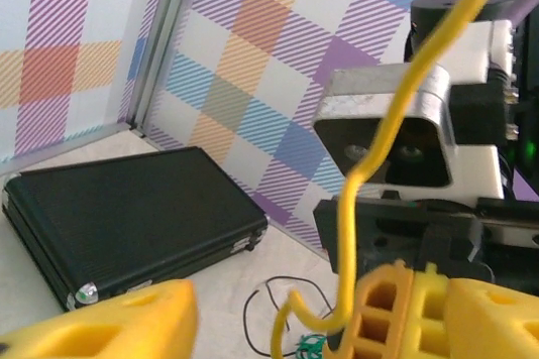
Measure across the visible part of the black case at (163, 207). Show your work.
True size ≈ 29.5 cm
Endpoints: (26, 247), (238, 186)
Size in the image = √((238 - 26)² + (247 - 186)²) = 221 px
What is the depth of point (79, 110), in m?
0.682
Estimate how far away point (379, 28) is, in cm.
64.7
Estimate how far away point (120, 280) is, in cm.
43.1
